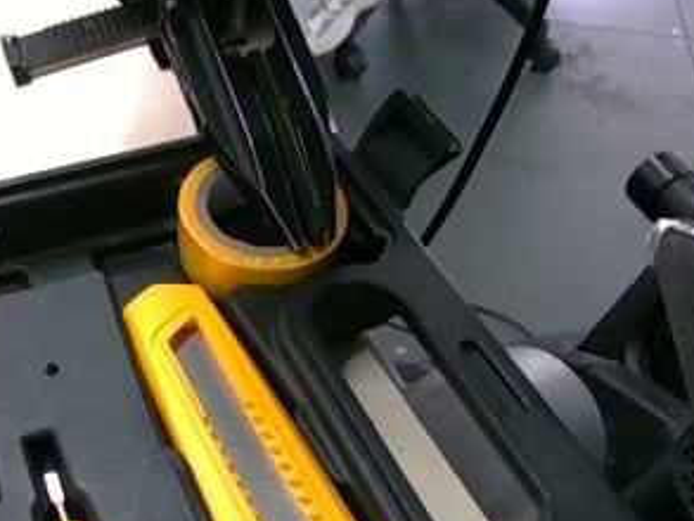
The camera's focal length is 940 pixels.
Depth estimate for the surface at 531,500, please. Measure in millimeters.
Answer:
Roughly 219 millimeters.
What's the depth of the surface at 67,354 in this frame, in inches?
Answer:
Roughly 9.1 inches.
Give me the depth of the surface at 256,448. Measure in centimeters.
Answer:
Roughly 21.5 centimeters.
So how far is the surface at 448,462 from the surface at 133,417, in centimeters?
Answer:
Roughly 7.9 centimeters.
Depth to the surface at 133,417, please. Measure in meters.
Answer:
Roughly 0.220 meters.
